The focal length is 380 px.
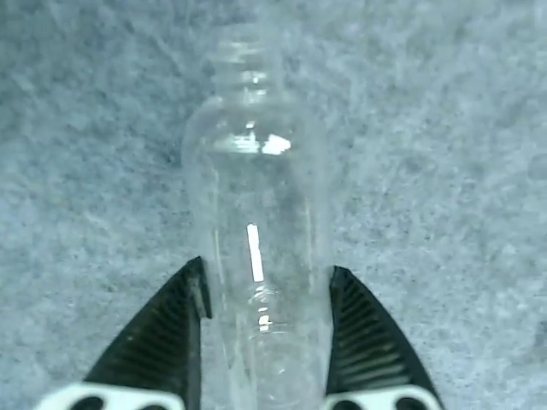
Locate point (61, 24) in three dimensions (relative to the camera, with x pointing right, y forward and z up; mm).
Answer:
(-65, 113, 53)

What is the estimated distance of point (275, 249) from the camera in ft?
0.420

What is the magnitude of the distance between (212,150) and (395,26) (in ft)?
0.212

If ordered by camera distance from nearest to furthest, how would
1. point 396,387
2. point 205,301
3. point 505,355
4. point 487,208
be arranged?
1. point 396,387
2. point 205,301
3. point 487,208
4. point 505,355

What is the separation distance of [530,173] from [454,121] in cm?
3.2

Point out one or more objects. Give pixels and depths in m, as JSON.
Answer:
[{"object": "held bottle", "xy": [255, 188], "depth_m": 0.121}]

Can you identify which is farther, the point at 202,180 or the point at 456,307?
the point at 456,307

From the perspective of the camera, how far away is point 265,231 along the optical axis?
0.126m

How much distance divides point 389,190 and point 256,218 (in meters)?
0.045

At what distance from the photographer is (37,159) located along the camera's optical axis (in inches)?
5.01

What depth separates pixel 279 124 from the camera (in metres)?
0.114

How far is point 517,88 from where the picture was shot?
118mm

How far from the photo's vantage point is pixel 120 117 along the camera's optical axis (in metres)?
0.122

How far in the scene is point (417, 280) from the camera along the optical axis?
0.142m

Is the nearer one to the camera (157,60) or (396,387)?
(396,387)

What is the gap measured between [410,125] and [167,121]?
0.253 feet

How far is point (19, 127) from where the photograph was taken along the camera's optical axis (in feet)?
0.405

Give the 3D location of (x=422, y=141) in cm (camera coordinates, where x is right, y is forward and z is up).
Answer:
(4.5, 12.4, 2.0)
